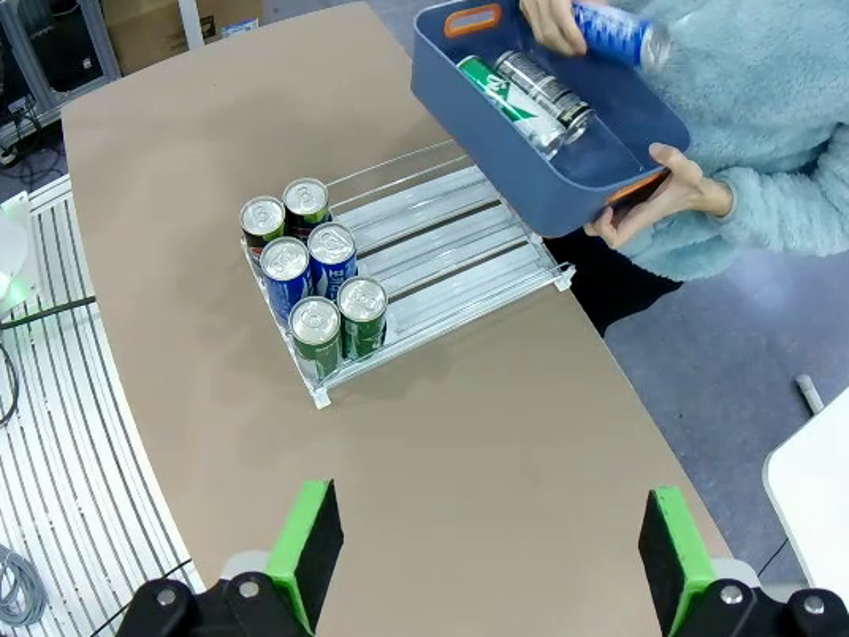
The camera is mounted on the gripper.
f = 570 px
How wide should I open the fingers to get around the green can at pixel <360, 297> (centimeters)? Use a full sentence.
In reality, the green can at pixel <360, 297> is 4.3 centimeters wide.
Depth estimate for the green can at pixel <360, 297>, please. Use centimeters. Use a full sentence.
Relative to the camera, the green can at pixel <360, 297> sits at a depth of 56.9 centimeters.
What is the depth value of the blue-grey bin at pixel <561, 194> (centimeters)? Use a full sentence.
The depth of the blue-grey bin at pixel <561, 194> is 48.0 centimeters.
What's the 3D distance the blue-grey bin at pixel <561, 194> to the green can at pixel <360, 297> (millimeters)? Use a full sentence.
The estimated distance from the green can at pixel <360, 297> to the blue-grey bin at pixel <561, 194> is 227 millimeters.
